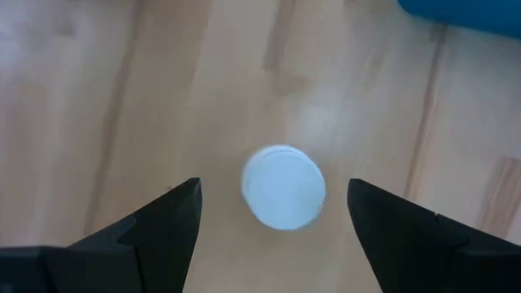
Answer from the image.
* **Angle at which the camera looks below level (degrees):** 87 degrees
